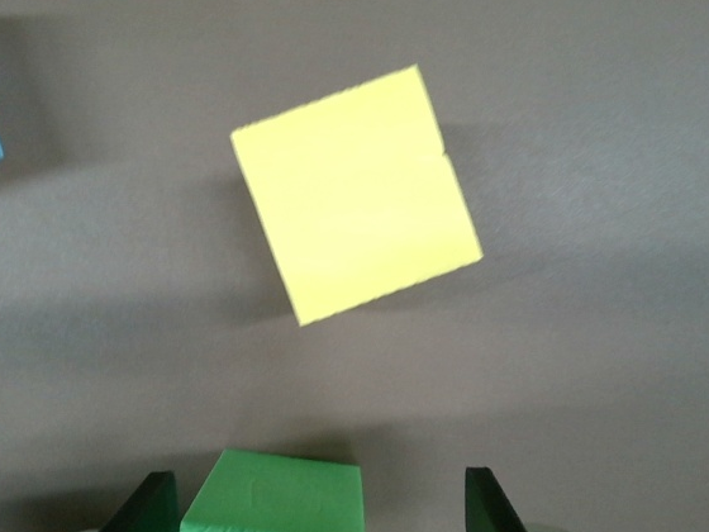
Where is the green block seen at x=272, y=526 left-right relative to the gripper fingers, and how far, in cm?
Left: 1.6 centimeters
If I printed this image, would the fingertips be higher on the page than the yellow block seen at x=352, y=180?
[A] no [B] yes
A
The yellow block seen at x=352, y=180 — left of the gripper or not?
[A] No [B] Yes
A
